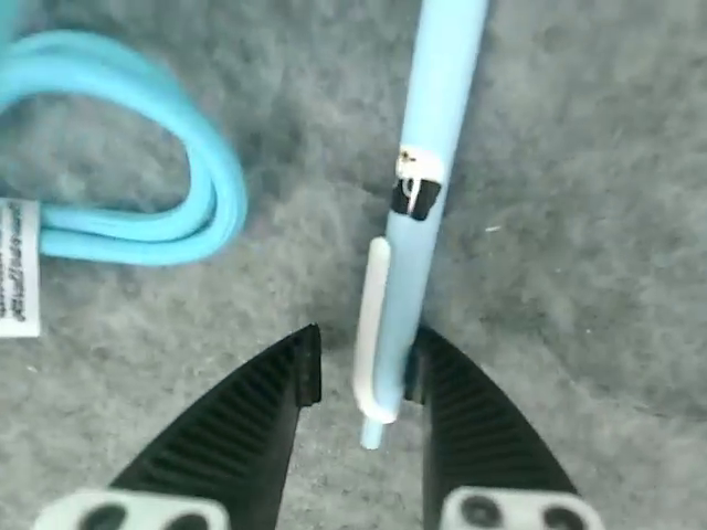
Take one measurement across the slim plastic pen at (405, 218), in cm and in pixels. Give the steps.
True size ≈ 1.1 cm
Edges: (387, 215), (438, 226)
Apparent size = √((438 − 387)² + (226 − 215)²) = 52 px
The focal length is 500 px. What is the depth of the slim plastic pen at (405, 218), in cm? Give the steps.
Distance = focal length × true size ÷ apparent size = 500 × 1.1 ÷ 52 = 10.6 cm
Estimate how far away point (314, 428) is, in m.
0.14
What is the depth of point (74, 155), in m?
0.11
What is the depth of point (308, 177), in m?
0.11
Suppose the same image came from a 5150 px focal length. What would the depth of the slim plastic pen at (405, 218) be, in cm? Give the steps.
Distance = focal length × true size ÷ apparent size = 5150 × 1.1 ÷ 52 = 108.9 cm
